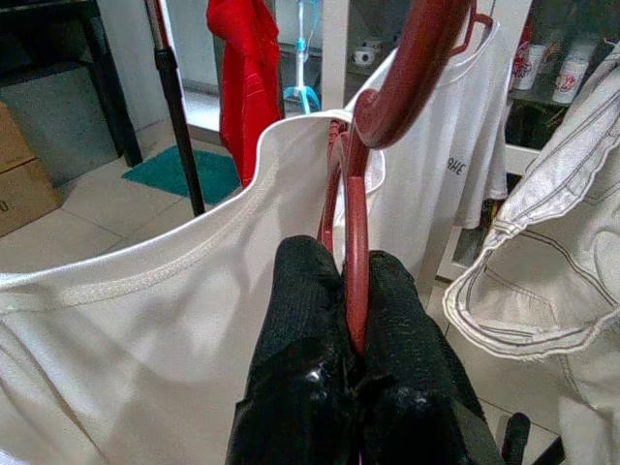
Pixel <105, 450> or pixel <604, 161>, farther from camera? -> pixel <604, 161>
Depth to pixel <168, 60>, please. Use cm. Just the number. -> 59.5
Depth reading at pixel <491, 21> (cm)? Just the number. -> 39.0
